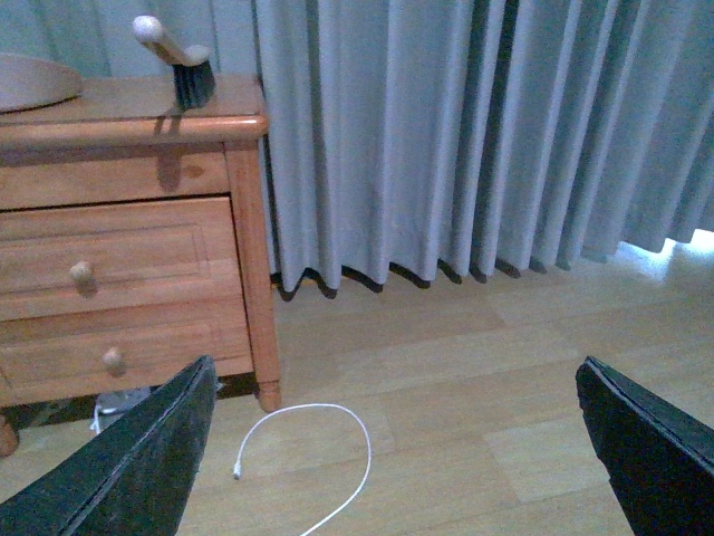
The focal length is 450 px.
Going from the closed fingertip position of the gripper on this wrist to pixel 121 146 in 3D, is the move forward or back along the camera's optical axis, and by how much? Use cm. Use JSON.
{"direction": "forward", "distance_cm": 41.4}

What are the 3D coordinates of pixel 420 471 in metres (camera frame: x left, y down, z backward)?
(-0.103, 0.322, -0.717)

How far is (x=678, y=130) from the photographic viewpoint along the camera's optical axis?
1.02 m

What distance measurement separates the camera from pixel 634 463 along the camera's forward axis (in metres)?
0.08

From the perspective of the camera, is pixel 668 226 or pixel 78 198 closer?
pixel 78 198

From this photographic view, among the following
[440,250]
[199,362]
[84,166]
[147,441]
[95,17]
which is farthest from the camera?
[440,250]

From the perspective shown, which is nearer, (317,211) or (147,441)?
(147,441)

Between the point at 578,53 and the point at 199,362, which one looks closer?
the point at 199,362

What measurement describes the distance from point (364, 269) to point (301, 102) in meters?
0.40

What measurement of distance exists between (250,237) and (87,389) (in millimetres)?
335

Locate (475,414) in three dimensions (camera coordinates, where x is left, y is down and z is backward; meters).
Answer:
(-0.223, 0.265, -0.830)

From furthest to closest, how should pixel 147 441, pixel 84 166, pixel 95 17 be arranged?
1. pixel 95 17
2. pixel 84 166
3. pixel 147 441

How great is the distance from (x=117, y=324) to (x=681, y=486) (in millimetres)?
649

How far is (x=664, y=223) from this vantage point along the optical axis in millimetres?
1121

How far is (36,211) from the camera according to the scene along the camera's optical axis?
0.51 metres

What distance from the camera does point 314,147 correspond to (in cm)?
88.4

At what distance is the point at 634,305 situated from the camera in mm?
1142

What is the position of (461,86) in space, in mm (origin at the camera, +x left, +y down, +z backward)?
(-207, -370, -877)

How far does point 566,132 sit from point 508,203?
19.2 cm

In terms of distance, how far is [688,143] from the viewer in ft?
3.33

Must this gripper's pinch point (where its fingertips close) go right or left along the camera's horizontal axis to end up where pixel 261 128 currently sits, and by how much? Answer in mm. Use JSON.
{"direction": "left", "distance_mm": 118}

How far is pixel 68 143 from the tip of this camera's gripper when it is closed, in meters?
0.52

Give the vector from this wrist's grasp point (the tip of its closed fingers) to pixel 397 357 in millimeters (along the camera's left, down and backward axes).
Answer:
(-82, 163, -876)

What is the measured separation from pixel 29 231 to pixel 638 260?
1.46 metres

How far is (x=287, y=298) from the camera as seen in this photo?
1.16 metres

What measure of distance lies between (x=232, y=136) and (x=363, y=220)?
50.6cm

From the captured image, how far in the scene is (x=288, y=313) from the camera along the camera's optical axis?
3.642ft
